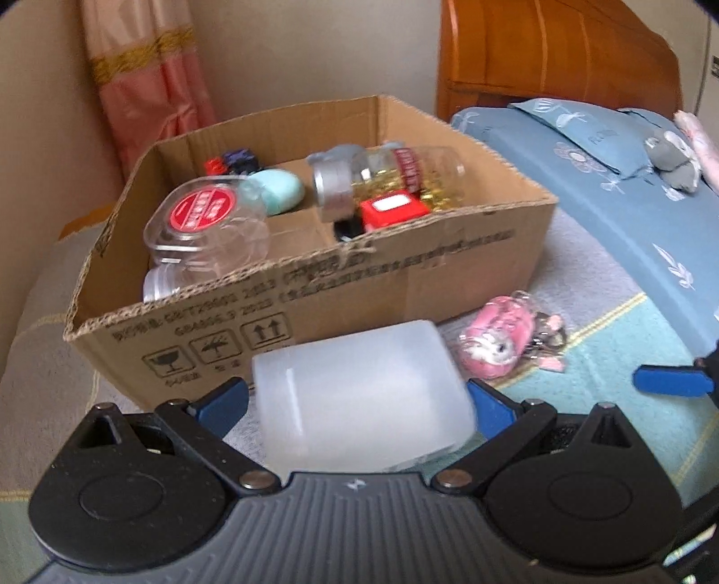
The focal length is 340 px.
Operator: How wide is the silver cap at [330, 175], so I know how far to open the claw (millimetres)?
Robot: 21 mm
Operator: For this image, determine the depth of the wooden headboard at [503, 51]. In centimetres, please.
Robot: 72.0 cm
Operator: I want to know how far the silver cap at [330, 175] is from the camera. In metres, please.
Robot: 0.181 m
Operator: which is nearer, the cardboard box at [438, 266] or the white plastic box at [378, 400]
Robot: the white plastic box
